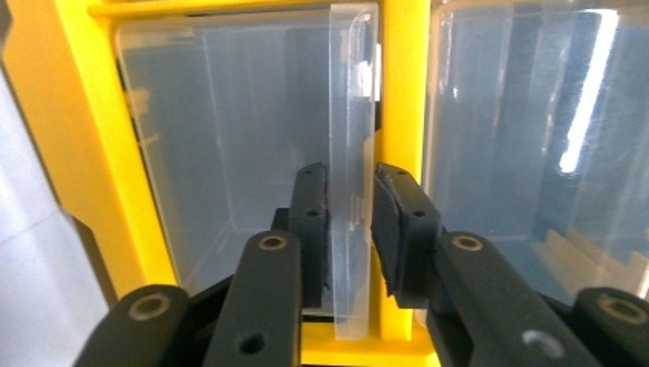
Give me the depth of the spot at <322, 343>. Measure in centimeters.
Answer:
The camera is 12.9 cm from the spot at <322, 343>.
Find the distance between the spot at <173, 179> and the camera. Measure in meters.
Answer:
0.120 m or so.
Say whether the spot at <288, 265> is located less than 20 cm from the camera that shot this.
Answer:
Yes.
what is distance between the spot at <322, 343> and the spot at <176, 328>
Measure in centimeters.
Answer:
Approximately 8.8 cm.
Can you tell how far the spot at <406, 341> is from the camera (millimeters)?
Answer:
The depth is 127 mm.
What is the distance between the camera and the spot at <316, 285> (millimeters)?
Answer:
Close to 76 mm.
